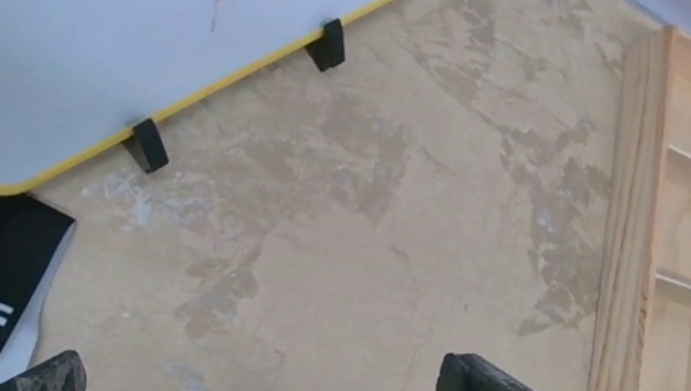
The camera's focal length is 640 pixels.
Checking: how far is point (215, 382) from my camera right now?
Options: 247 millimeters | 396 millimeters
396 millimeters
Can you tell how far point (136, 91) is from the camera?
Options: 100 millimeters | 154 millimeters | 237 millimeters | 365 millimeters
365 millimeters
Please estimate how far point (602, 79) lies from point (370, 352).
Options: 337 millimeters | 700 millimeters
337 millimeters
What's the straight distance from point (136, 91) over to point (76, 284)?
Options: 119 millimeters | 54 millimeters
119 millimeters
